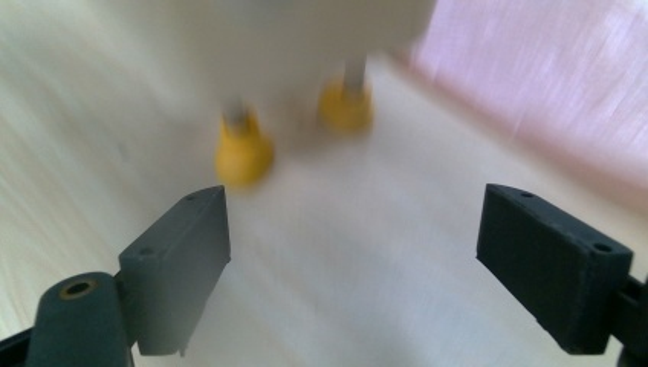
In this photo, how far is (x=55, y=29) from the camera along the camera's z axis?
1.046 feet

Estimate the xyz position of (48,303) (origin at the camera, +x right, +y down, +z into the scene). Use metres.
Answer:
(-0.045, 0.020, 0.054)

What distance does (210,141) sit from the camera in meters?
0.235

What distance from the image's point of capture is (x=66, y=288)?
0.057 m

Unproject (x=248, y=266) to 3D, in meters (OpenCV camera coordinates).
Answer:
(-0.042, 0.047, 0.184)

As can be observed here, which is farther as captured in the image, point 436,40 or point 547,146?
point 436,40

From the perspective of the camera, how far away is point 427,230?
193mm

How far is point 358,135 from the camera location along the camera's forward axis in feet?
0.766

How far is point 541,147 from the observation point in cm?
22.3

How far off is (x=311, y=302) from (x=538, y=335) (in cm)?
11.3

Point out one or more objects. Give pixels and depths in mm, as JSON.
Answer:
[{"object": "orange feet", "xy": [243, 156], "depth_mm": 202}]

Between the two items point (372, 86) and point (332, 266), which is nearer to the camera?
point (332, 266)

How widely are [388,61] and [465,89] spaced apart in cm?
6.5

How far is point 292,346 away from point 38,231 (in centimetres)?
17.0

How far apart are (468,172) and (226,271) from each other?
16.0cm

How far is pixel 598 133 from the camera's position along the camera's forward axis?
8.98 inches

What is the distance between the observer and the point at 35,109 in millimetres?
259

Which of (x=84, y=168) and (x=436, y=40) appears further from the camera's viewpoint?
(x=436, y=40)
